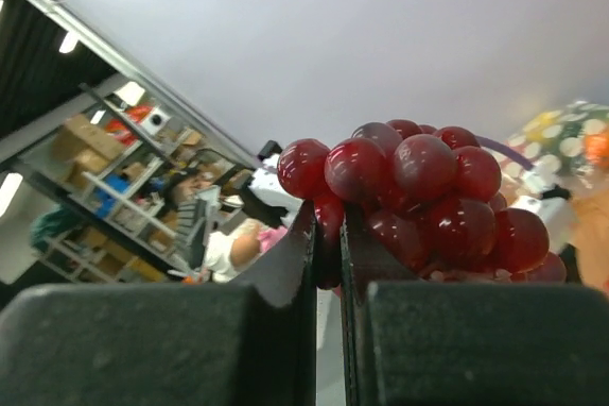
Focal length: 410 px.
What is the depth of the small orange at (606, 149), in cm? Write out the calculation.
Physical size ~ 5.5 cm
Endpoints: (606, 129), (606, 168)
Size in the image = 168 - 129 = 39 px
Depth = focal length * physical size / size in the image = 410 * 5.5 / 39 = 57.8 cm
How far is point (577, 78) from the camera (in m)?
0.725
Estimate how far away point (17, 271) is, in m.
3.905
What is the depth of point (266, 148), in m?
0.603
